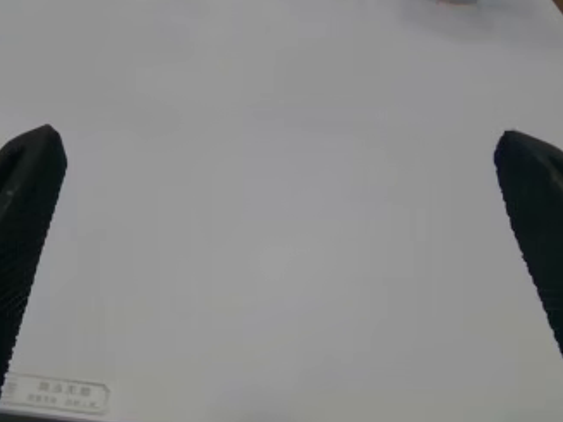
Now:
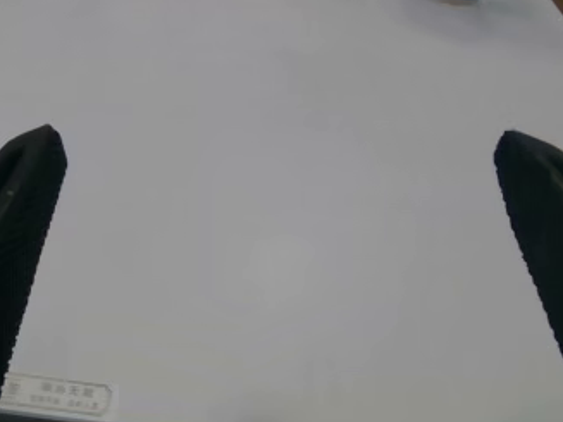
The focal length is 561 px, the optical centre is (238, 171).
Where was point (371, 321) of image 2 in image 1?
[369, 319]
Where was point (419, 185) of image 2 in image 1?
[418, 183]
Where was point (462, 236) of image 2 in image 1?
[461, 235]
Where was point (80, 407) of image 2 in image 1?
[77, 406]
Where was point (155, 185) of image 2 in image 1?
[154, 184]
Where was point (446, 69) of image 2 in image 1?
[445, 68]
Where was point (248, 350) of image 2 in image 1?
[247, 349]
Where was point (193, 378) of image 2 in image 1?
[191, 377]
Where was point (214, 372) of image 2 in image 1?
[212, 371]
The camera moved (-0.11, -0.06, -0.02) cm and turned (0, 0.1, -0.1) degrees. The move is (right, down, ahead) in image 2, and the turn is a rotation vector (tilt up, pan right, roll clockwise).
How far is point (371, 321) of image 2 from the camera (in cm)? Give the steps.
Same point in image 1: (369, 319)
Lens distortion: small
Corrected for the turn = (369, 319) rotated by (0, -0.1, 0.1) degrees = (368, 319)
Parallax in x = 368 - 371 = -3 px, too small to triangulate
Depth by eye ~ 25.7 cm
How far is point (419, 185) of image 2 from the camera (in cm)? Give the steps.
Same point in image 1: (418, 183)
Lens distortion: small
Corrected for the turn = (418, 183) rotated by (0, -0.1, 0.1) degrees = (417, 183)
Parallax in x = 417 - 419 = -2 px, too small to triangulate
Depth by eye ~ 32.8 cm
